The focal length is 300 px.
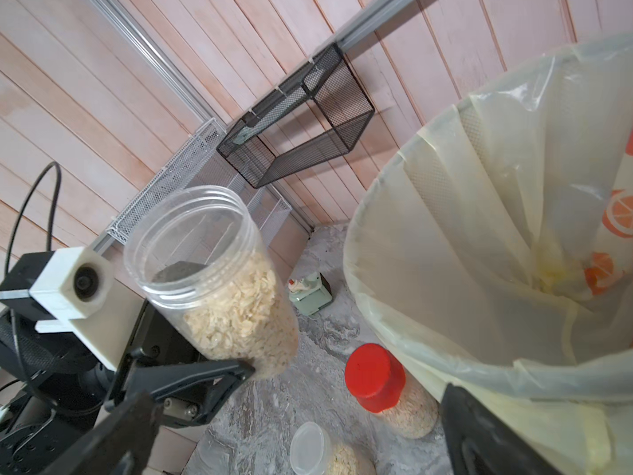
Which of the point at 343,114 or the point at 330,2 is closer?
the point at 330,2

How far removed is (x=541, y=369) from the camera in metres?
0.131

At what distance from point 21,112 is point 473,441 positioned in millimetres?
844

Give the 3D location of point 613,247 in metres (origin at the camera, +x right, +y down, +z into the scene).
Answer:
(0.275, 0.009, 0.290)

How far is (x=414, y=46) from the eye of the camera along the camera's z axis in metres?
0.477

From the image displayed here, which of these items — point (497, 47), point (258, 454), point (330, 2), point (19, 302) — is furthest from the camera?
point (258, 454)

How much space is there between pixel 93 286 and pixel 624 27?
0.606 meters

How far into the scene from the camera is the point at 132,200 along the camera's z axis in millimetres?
629

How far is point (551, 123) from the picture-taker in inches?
11.04

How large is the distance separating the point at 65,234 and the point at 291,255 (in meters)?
0.555

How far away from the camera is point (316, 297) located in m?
0.667

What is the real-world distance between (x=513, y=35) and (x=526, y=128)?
9.06 inches

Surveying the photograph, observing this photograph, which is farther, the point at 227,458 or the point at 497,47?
the point at 227,458

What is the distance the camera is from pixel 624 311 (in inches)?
12.26

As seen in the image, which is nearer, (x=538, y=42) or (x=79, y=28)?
(x=538, y=42)

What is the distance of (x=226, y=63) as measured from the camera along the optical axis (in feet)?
2.165

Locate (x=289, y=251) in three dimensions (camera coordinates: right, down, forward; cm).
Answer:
(-8.8, 4.0, 92.5)

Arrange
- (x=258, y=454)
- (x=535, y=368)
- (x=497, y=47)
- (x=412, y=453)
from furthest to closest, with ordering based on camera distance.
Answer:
(x=258, y=454)
(x=497, y=47)
(x=412, y=453)
(x=535, y=368)

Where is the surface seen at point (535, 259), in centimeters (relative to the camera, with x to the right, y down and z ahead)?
(24.6, 2.2, 34.9)

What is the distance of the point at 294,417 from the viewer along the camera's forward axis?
55.8 centimetres

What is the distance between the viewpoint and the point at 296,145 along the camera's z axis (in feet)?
2.397

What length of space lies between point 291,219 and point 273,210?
6.07 inches

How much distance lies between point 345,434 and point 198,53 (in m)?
0.783
